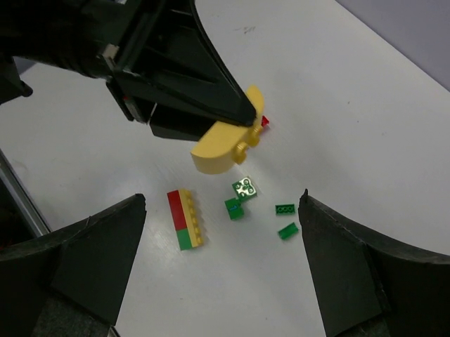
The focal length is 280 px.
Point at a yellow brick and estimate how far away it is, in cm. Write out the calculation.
Position in the image: (223, 146)
Edges: (220, 121), (248, 148)
Span in pixels = √((248 - 220)² + (148 - 121)²) = 39 px
True span ≈ 2.5 cm
Distance from the camera = focal length × true span / span in pixels = 280 × 2.5 / 39 = 17.9 cm
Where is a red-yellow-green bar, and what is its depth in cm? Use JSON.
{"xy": [181, 220], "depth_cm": 44.1}
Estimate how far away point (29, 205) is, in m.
0.50
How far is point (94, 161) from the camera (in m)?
0.51
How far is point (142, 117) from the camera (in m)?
0.21
